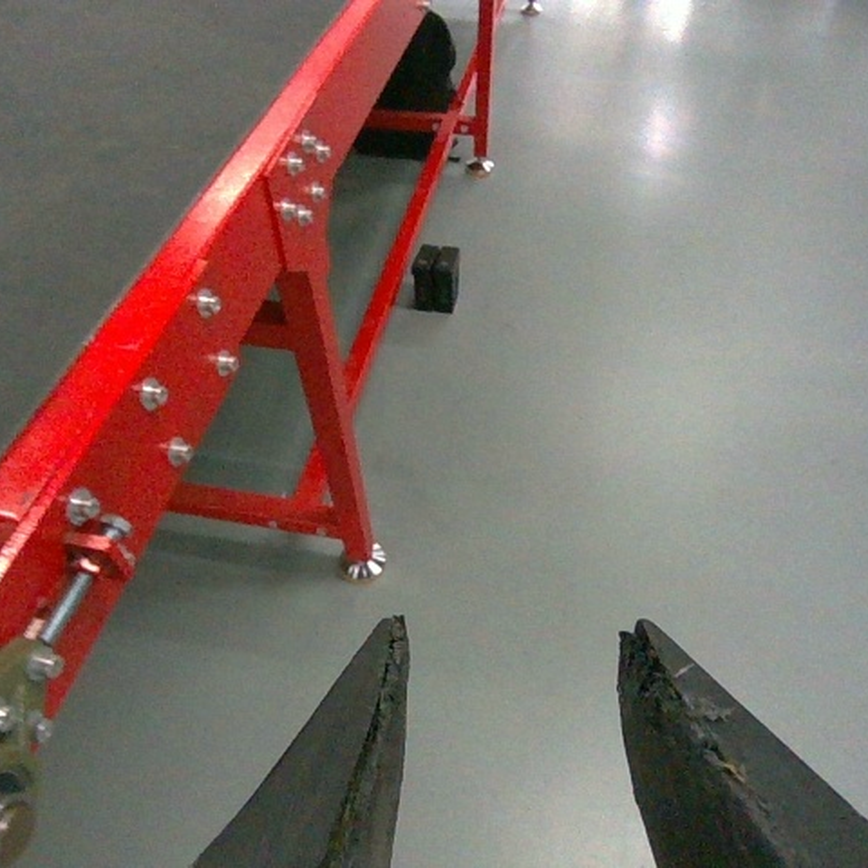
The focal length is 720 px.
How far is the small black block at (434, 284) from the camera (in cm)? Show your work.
Actual span ≈ 14.9 cm
Edges: (433, 311), (436, 246)
Span in pixels = √((436 − 433)² + (311 − 246)²) = 65 px
Distance = focal length × actual span ÷ span in pixels = 720 × 14.9 ÷ 65 = 165.0 cm
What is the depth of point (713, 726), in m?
0.07
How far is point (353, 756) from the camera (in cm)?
7.1
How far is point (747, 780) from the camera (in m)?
0.07
